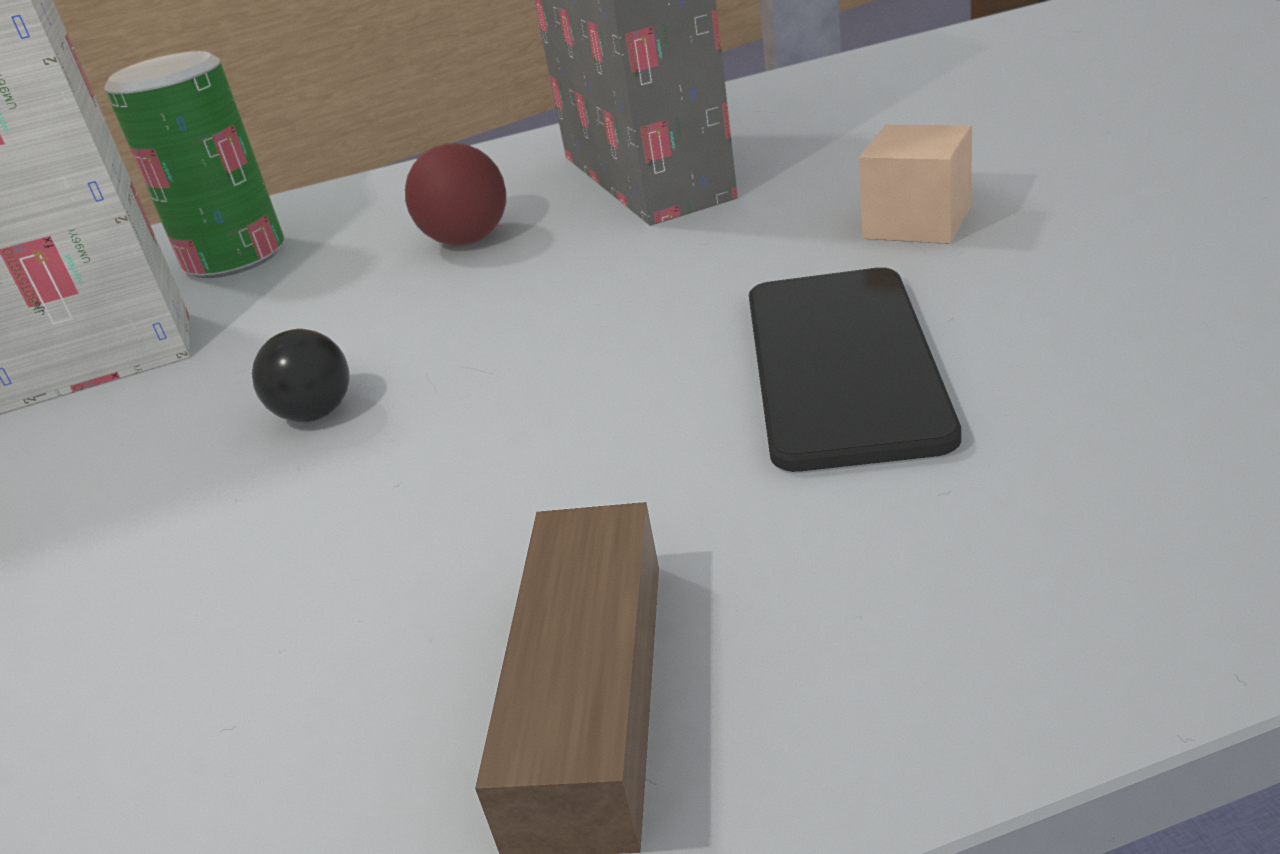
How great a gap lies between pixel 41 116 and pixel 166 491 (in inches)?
7.42

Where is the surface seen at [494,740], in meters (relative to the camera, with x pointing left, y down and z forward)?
(0.039, 0.083, 0.285)

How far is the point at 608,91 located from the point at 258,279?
0.240 metres

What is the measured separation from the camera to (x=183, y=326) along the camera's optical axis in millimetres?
591

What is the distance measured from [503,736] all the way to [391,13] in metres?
3.294

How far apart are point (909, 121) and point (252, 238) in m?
0.426

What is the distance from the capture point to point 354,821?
30.7 centimetres

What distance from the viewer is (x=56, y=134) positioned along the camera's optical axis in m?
0.504

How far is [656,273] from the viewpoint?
0.575m

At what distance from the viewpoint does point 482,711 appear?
0.334 m

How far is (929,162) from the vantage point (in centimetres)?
53.0

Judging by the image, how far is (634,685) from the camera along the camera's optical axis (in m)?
0.300

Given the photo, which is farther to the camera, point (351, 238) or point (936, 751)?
point (351, 238)

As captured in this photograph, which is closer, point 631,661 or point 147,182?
point 631,661

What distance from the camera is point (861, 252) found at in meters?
0.557

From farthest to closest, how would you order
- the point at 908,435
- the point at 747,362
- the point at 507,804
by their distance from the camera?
the point at 747,362, the point at 908,435, the point at 507,804

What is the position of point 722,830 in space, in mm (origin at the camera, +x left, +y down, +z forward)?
(-22, 107, 285)

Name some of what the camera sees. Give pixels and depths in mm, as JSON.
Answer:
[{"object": "block", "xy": [575, 688], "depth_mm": 296}]
